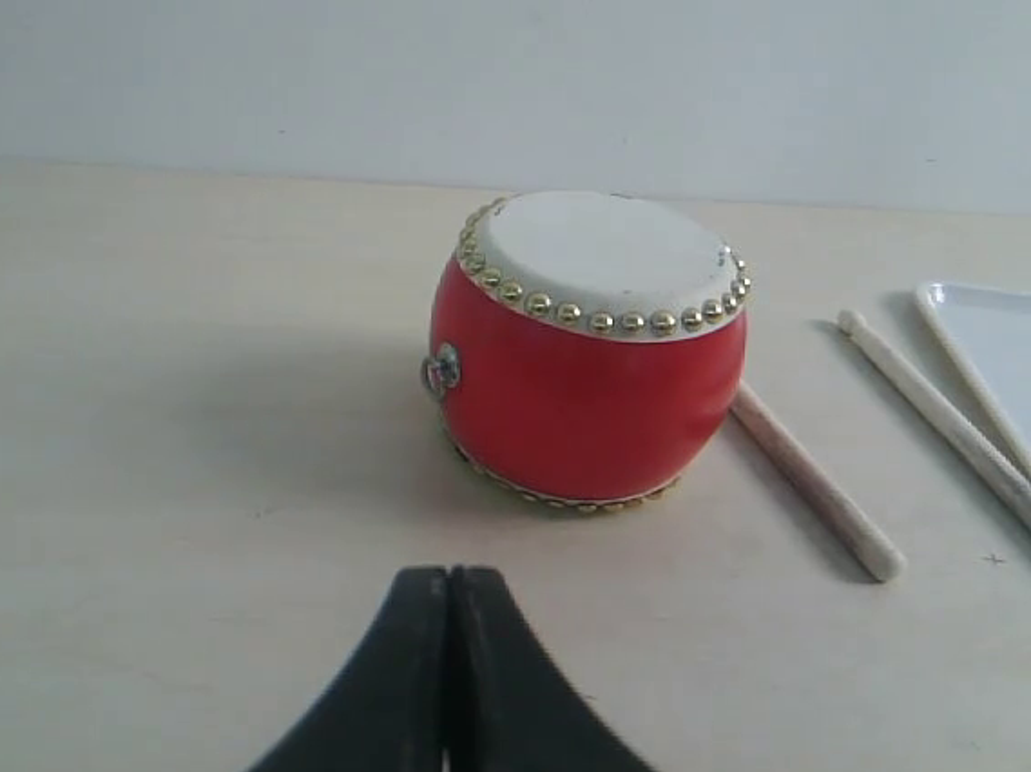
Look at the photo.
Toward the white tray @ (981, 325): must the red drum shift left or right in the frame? right
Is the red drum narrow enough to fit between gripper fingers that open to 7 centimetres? no
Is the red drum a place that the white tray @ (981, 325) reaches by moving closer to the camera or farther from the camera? closer
